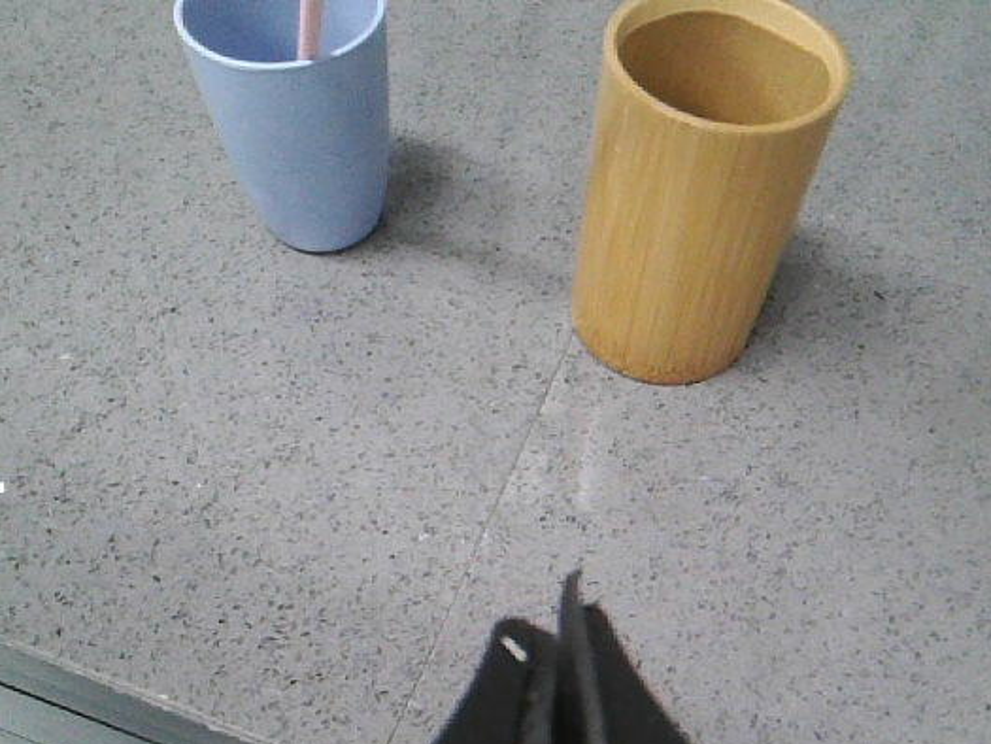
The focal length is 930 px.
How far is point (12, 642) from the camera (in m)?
0.321
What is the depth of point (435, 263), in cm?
42.8
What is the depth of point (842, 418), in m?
0.389
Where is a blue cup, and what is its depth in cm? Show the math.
Location: (304, 123)
Edge pixels: (216, 125), (387, 125)
Apparent span = 387 - 216 = 171 px
Physical span ≈ 6.7 cm
Depth = focal length × physical span / apparent span = 930 × 6.7 / 171 = 36.4 cm
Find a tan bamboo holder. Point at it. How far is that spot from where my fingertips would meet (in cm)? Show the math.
Where the fingertips would meet: pixel (559, 686), depth ≈ 11.7 cm
Tan bamboo holder: pixel (720, 102), depth ≈ 36.0 cm
Forward = object depth - fingertip depth = 36.0 - 11.7 = 24.3 cm
Right of the fingertips ≈ 6.8 cm
Down from the fingertips ≈ -15.8 cm
Total distance = √(forward² + right² + down²) = √(24.3² + 6.8² + (-15.8)²) = 29.8 cm
